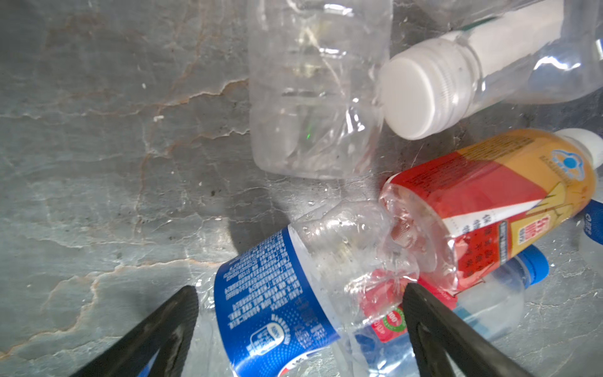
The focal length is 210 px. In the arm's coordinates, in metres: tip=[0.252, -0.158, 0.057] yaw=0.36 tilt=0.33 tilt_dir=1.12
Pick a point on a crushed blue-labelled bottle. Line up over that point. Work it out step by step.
Crushed blue-labelled bottle: at (277, 294)
Spot straight below the gripper: (299, 300)
Offset right in the picture ≈ -0.010 m
Offset up in the picture ≈ 0.010 m
Picture right, in the arm's axes = (cos(yaw), sin(yaw)) = (cos(0.36), sin(0.36)) = (0.936, 0.352)
Picture up, in the arm's axes = (-sin(yaw), cos(yaw)) = (-0.352, 0.936)
Move = offset right * picture right + offset up * picture up = -0.010 * (0.936, 0.352) + 0.010 * (-0.352, 0.936) = (-0.013, 0.006) m
Target = tip + move = (0.252, -0.158) + (-0.013, 0.006) = (0.239, -0.152) m
Distance to move = sqrt((-0.013)^2 + 0.006^2) = 0.014 m
Lined up to begin with (within 0.02 m)? 0.014 < 0.02, so yes
